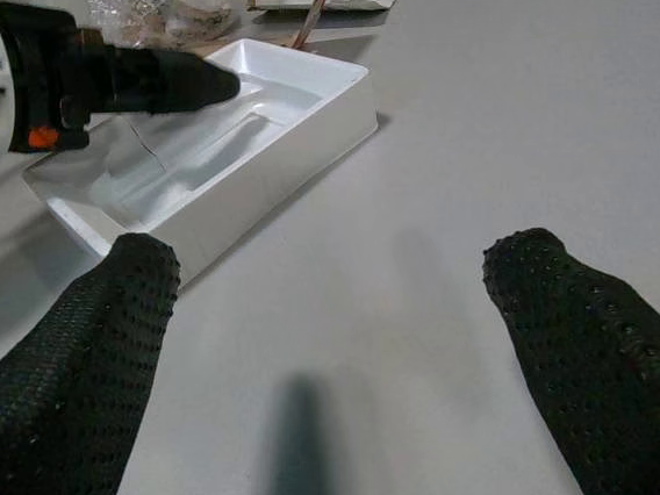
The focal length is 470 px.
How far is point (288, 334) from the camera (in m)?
0.172
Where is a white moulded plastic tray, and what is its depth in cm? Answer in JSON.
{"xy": [188, 179], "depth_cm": 24.8}
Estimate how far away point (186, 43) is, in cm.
39.9
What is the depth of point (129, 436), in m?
0.074
